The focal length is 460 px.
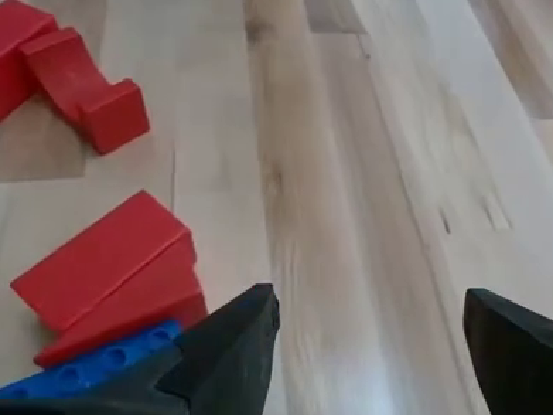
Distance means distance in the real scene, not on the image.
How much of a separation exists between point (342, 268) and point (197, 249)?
2.72 inches

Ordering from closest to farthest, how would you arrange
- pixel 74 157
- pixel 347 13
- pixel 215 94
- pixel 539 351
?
1. pixel 539 351
2. pixel 74 157
3. pixel 215 94
4. pixel 347 13

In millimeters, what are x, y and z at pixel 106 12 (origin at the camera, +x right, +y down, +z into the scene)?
(-107, -125, 315)

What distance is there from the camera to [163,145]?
256 mm

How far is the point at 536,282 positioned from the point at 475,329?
151 millimetres

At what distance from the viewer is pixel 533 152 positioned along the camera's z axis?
0.869 feet

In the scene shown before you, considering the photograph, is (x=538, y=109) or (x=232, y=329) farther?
(x=538, y=109)

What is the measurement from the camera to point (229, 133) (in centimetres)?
26.2

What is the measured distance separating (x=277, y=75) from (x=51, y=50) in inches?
4.77

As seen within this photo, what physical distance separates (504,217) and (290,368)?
141 millimetres

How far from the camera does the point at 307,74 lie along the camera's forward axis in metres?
0.293

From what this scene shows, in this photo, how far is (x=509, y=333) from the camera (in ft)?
0.257

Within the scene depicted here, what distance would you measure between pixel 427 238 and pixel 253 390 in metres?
0.165

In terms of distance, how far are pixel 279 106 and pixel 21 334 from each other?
171mm

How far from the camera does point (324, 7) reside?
333mm

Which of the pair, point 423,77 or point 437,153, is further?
point 423,77

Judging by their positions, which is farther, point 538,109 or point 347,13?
point 347,13

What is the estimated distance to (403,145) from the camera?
0.862 ft

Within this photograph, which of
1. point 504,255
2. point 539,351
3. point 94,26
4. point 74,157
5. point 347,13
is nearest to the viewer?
point 539,351

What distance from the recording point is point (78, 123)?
250mm

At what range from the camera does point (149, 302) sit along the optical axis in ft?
0.578

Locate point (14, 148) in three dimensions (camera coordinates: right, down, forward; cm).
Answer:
(-13.1, -3.0, 25.0)

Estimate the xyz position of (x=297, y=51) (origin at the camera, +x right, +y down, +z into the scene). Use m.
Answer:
(0.015, -0.101, 0.304)
